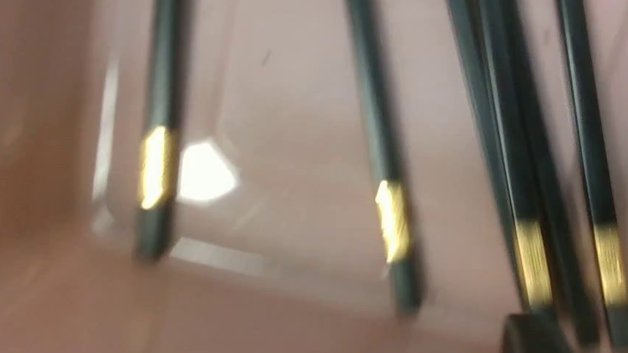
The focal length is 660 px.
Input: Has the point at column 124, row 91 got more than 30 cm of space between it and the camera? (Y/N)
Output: N
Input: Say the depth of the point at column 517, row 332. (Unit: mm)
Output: around 104 mm
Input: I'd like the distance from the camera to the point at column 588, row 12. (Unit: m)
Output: around 0.169 m
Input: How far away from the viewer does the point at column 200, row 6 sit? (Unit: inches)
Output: around 7.3 in
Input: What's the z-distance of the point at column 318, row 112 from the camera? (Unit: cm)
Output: around 18.6 cm
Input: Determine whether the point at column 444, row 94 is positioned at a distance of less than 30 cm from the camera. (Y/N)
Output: Y
